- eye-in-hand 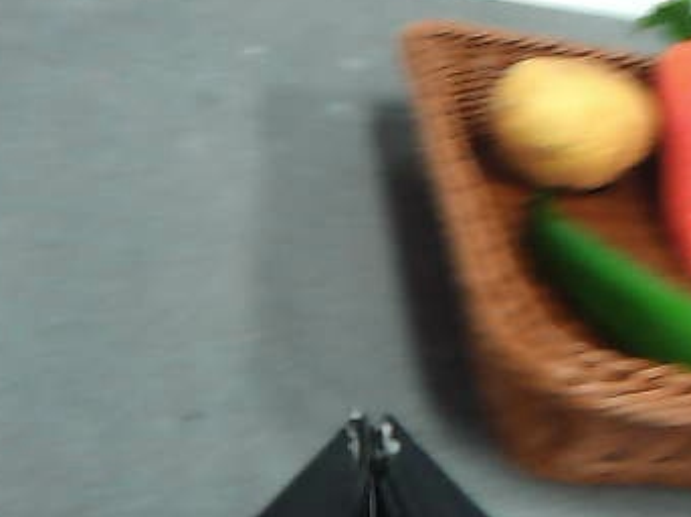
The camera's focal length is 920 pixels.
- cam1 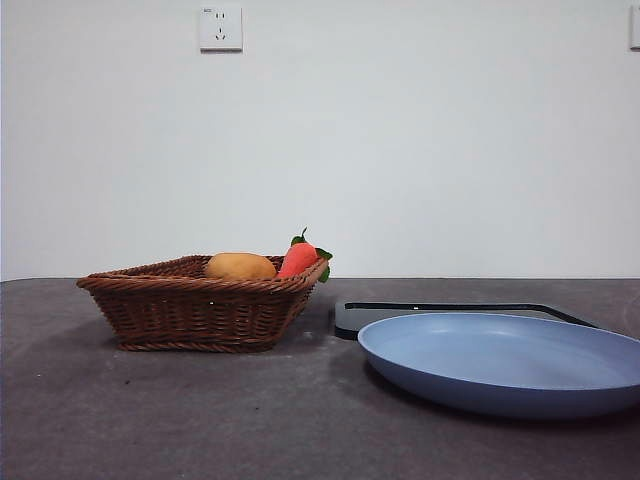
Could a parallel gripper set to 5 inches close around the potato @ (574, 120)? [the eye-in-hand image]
Yes.
